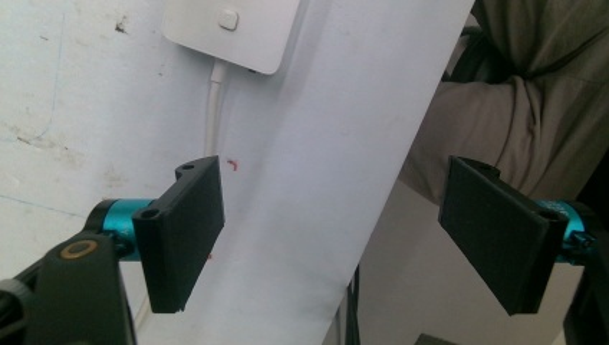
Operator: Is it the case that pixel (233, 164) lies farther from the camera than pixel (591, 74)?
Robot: No
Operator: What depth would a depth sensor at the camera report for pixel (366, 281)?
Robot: ~1089mm
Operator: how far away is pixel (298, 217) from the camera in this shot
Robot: ~294mm
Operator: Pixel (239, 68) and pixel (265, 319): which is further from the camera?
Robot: Pixel (265, 319)
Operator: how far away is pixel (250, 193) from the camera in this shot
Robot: ~284mm
